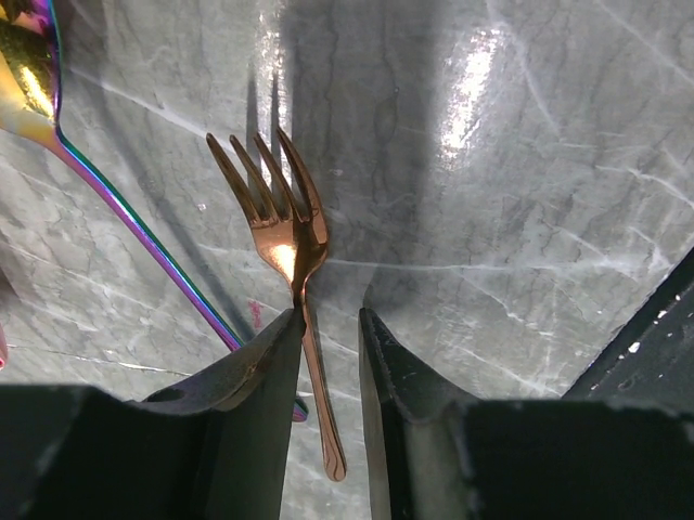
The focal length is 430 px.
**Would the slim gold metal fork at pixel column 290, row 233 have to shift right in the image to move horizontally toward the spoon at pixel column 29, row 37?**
no

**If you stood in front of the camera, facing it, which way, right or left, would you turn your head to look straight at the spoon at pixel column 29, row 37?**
right

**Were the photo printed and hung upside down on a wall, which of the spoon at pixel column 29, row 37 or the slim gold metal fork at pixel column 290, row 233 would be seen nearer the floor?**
the spoon

